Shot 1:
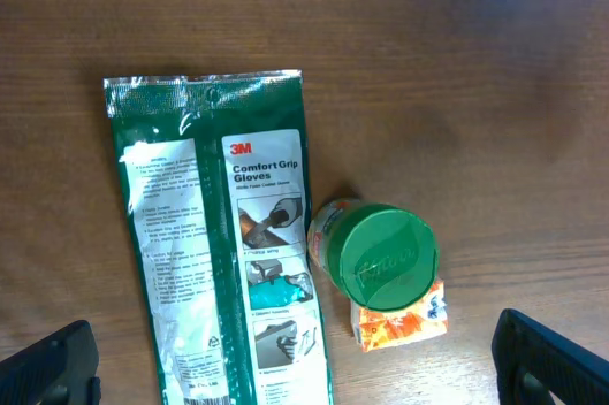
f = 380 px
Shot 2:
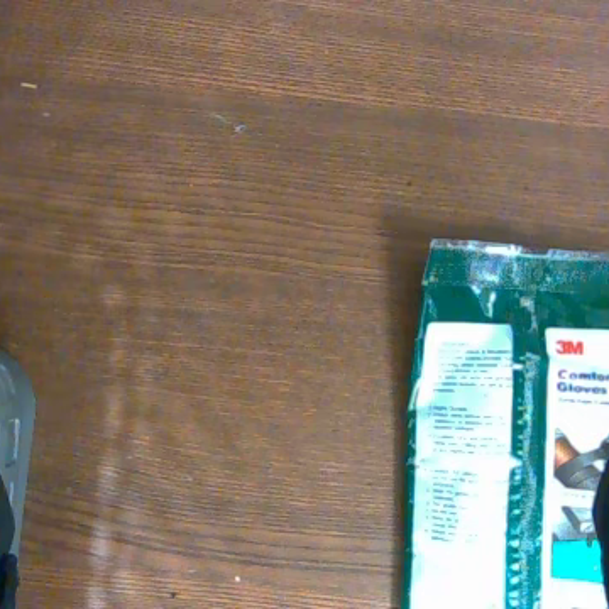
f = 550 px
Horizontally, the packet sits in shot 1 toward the left.
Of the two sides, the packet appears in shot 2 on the right.
